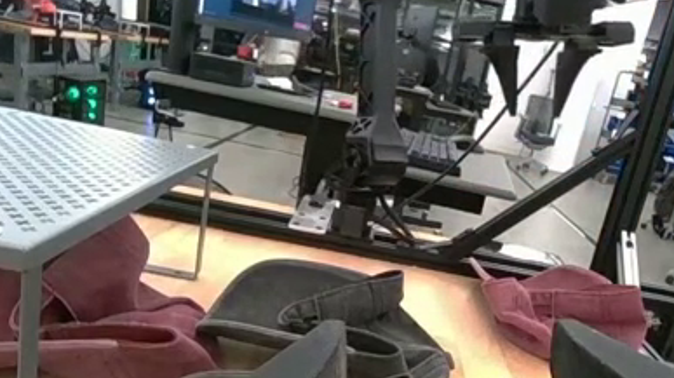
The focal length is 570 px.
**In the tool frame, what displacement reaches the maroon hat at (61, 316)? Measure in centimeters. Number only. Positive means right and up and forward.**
-26.3, -14.3, 28.2

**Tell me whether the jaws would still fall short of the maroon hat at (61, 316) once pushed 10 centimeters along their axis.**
Yes

